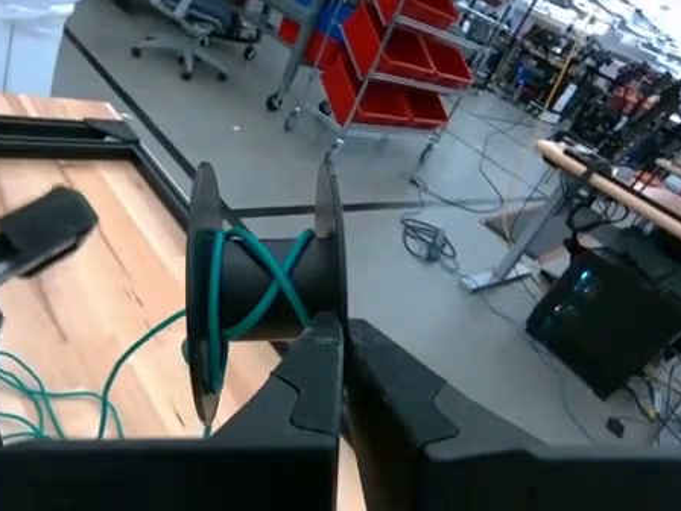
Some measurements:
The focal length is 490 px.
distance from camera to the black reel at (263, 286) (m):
0.12
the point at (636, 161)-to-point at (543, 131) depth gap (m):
3.35
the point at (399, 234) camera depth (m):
2.70
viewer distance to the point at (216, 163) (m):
2.50
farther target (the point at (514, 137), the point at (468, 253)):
point at (514, 137)
